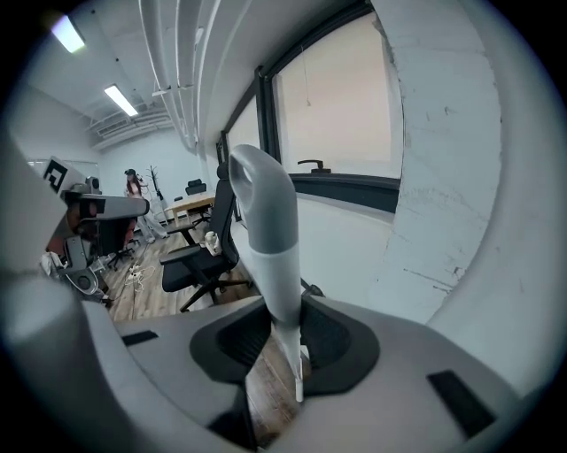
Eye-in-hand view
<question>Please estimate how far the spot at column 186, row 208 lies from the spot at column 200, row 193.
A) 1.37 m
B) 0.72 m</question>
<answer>A</answer>
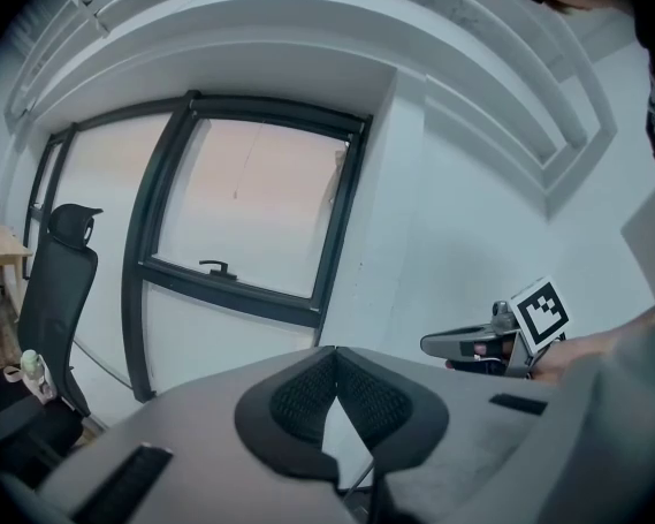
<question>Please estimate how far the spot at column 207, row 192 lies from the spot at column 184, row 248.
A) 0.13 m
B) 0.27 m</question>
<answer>B</answer>
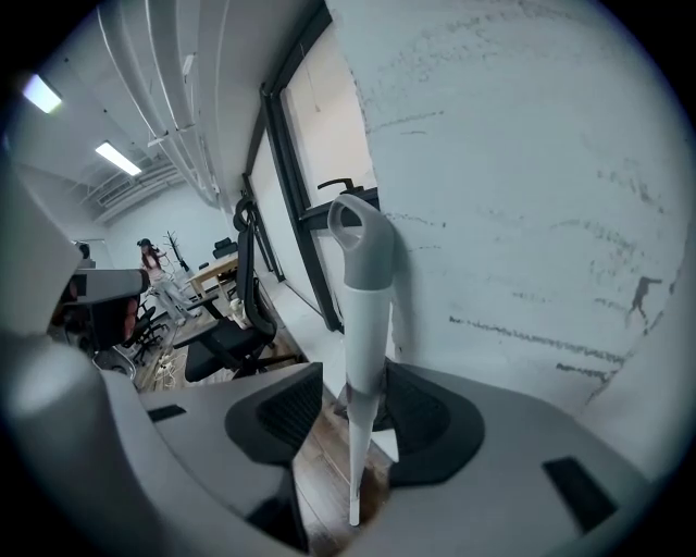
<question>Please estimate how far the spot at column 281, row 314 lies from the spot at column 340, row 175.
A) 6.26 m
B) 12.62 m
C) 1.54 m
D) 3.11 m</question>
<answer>C</answer>
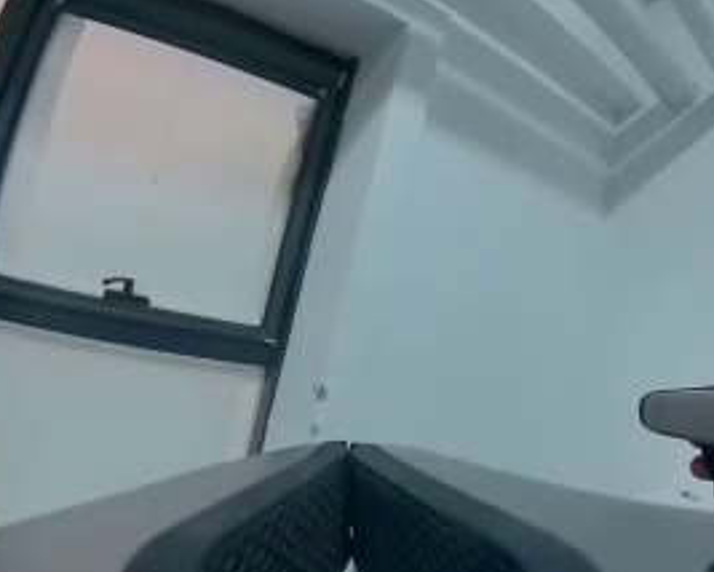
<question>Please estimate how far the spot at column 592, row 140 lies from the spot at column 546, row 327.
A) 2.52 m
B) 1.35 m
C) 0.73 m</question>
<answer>C</answer>
